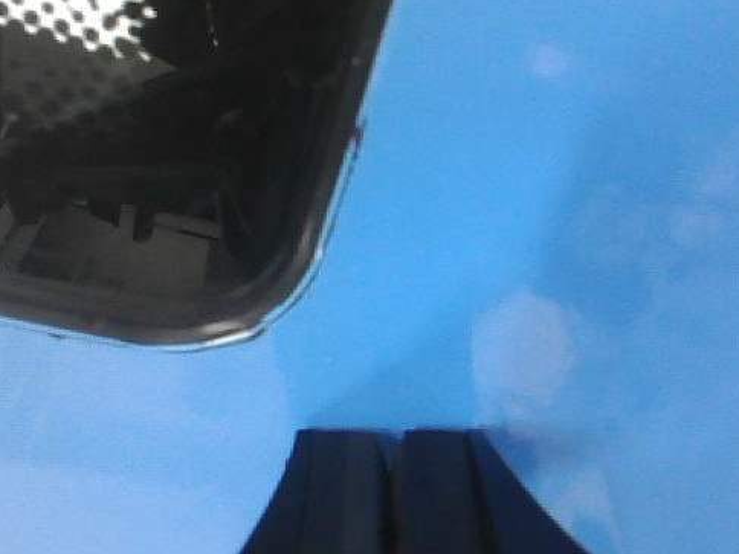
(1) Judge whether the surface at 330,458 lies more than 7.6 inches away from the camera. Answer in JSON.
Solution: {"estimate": false}
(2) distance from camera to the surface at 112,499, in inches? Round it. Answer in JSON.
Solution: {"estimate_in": 5}
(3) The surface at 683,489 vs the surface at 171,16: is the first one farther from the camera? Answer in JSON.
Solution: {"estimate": true}
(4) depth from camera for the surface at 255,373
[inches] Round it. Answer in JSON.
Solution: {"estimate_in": 4}
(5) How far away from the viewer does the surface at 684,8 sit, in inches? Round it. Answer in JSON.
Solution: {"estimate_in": 3}
